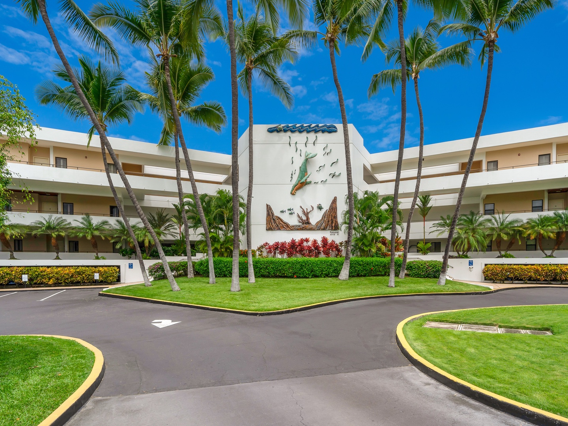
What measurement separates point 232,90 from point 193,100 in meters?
7.40

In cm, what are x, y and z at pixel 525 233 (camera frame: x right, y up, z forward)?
(1665, -140, 2325)

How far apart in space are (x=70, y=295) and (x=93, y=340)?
35.5ft

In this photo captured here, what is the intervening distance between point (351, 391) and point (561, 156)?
30246 mm

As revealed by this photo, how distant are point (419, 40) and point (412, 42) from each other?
377mm

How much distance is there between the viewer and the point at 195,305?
12716 mm

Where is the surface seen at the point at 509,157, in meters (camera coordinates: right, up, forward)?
(18.55, 4.54, 27.79)

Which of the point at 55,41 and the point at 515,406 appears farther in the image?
the point at 55,41

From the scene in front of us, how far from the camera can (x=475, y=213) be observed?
28183 millimetres

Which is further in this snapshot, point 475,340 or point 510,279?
point 510,279

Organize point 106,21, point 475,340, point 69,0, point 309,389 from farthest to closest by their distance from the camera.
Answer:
1. point 106,21
2. point 69,0
3. point 475,340
4. point 309,389

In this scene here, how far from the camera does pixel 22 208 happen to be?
26.8m

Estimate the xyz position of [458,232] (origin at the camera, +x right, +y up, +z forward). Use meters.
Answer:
(12.42, -1.36, 24.14)

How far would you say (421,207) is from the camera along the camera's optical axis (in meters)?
26.2

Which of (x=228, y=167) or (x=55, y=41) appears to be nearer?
(x=55, y=41)

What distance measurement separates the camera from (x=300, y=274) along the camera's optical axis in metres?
21.2

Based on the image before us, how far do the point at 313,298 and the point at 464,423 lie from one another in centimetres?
954

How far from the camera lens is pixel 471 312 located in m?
10.6

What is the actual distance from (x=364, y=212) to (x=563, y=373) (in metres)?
17.9

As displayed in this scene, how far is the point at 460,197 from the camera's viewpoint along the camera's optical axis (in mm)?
17366

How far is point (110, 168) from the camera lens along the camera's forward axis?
29711mm

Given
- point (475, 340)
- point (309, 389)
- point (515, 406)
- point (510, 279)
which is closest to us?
point (515, 406)

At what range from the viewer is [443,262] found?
17.8 meters
